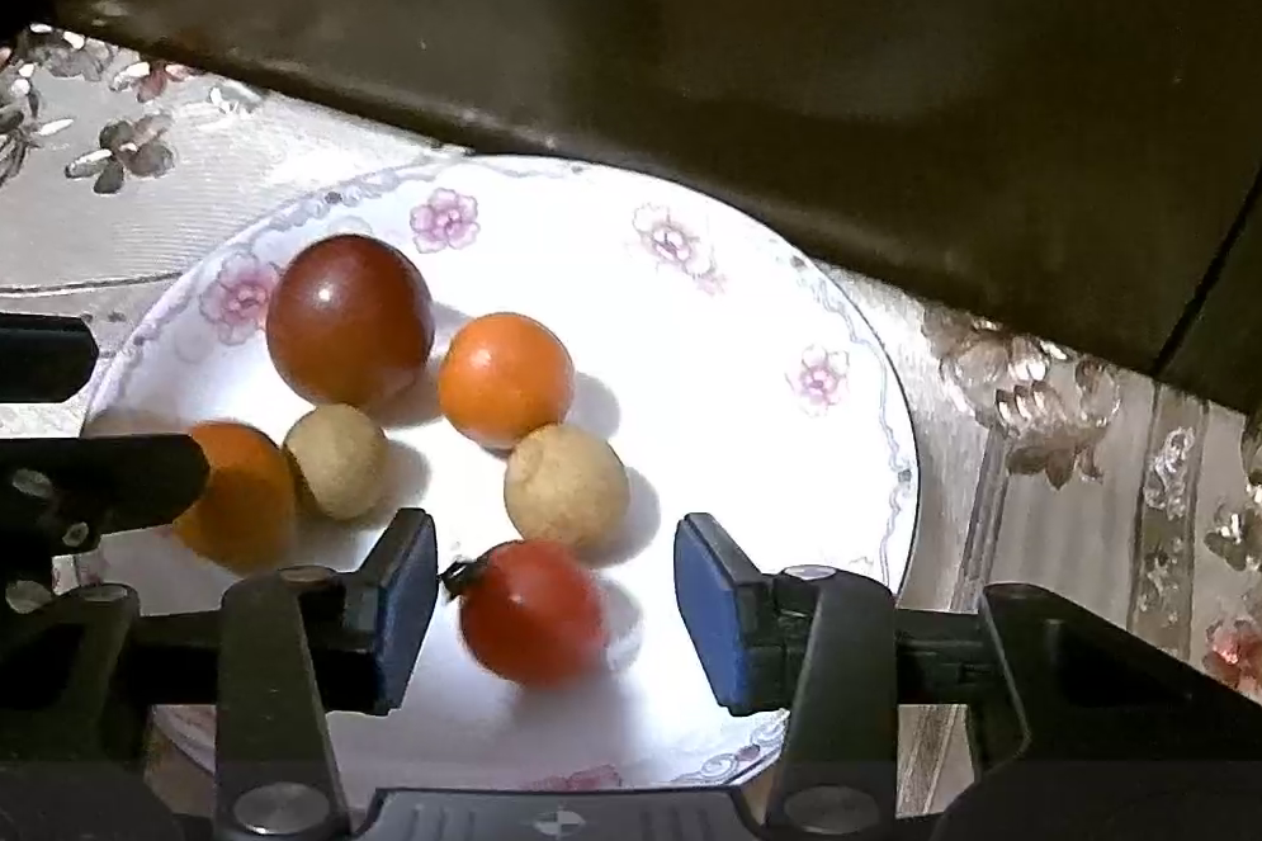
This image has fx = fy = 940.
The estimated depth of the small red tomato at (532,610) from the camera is 16.5 centimetres.
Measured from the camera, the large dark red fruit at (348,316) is 20.4 centimetres away.
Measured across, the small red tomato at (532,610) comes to 2.7 centimetres.
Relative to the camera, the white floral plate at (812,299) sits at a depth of 22.0 centimetres.
